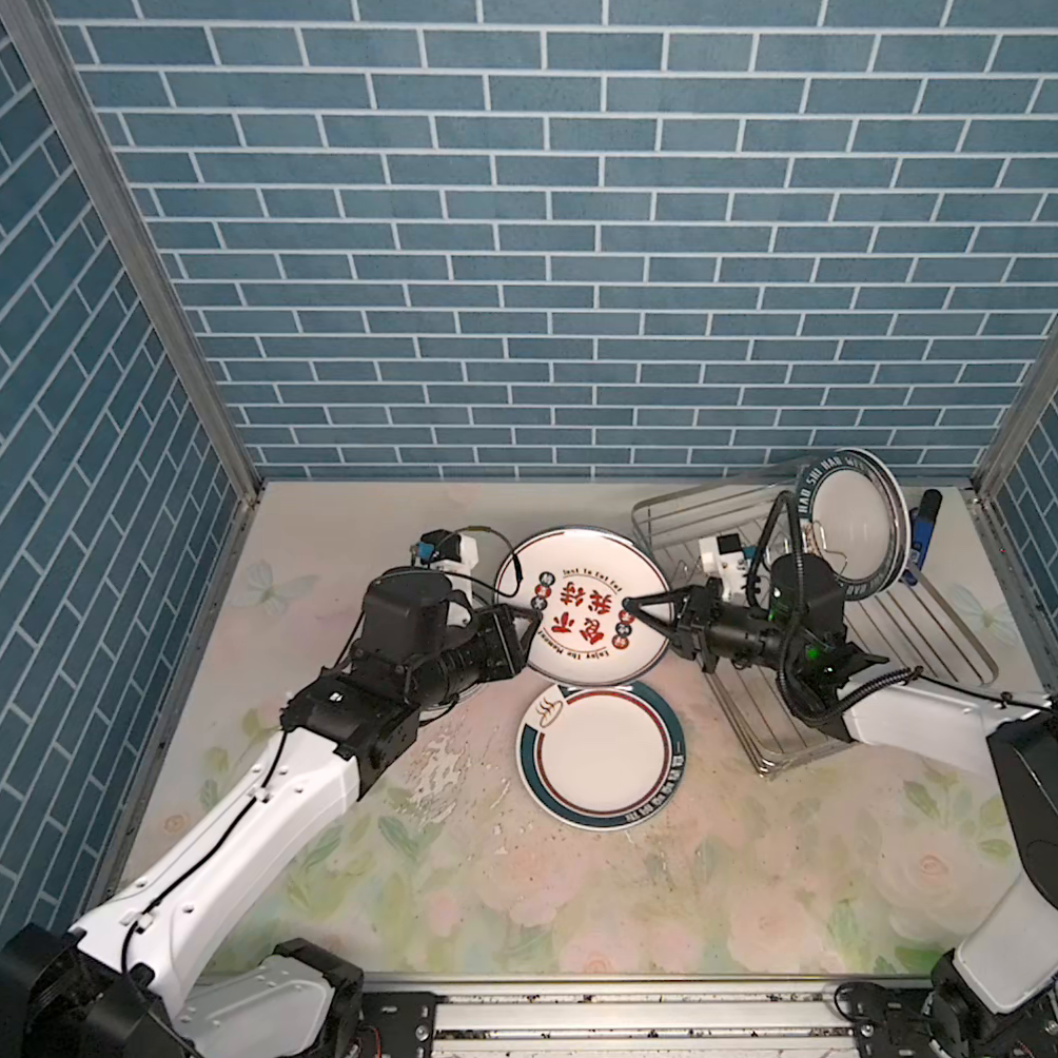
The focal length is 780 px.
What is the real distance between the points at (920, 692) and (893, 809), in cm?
36.1
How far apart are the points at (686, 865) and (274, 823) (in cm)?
51.2
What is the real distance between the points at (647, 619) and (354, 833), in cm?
41.7
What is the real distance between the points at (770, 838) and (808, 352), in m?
0.65
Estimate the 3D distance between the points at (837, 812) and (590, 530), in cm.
43.6
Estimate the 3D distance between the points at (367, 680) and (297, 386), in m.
0.68
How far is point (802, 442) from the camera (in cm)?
122.4
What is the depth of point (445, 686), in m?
0.66
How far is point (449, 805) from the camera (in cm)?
90.3
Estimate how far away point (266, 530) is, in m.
1.19
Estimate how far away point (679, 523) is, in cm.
109.6
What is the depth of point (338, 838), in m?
0.88
